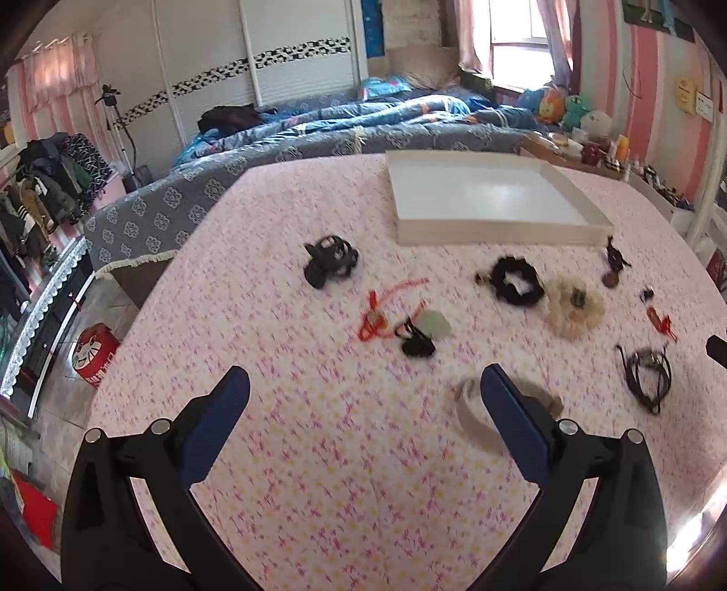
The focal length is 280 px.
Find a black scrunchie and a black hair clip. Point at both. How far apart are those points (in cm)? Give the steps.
Black scrunchie: at (505, 265), depth ~ 26.4 cm
Black hair clip: at (334, 257), depth ~ 26.8 cm
Gap across the image ~ 17.5 cm
Depth gap = 26.8 - 26.4 = 0.4 cm
Distance = sqrt(gap across the image**2 + depth gap**2) = sqrt(17.5**2 + 0.4**2) = 17.5 cm
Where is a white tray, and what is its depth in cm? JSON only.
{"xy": [453, 197], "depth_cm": 38.7}
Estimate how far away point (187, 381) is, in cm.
21.1
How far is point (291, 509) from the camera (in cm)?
13.9
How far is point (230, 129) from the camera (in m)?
1.752
